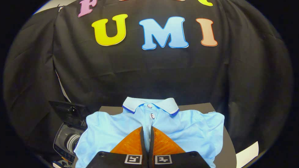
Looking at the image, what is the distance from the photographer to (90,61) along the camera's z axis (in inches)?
30.22

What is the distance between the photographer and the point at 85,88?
84.7cm

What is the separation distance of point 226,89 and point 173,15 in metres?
0.851

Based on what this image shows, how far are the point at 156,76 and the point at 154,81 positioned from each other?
5.9 centimetres

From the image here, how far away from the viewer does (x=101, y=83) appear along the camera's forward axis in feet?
2.835

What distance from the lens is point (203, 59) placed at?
0.704 metres

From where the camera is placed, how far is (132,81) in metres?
0.858

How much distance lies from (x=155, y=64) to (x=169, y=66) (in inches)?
4.41

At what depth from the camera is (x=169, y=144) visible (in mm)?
89

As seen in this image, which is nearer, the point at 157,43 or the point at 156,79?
the point at 157,43

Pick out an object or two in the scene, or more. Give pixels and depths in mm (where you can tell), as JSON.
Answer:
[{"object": "white sheet", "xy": [246, 157]}, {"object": "dark table", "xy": [195, 107], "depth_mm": 309}, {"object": "small washing machine", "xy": [69, 141]}, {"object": "light blue polo shirt", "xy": [189, 130]}]

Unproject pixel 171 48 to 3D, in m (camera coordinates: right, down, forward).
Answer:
(0.163, -0.307, 0.702)

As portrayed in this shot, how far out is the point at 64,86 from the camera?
0.750m

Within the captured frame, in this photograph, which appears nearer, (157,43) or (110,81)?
(157,43)

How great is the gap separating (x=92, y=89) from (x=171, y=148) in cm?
98.2

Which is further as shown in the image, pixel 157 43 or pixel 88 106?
pixel 88 106

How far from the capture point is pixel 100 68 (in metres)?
0.807

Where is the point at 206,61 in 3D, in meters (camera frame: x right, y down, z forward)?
(0.466, -0.220, 0.707)
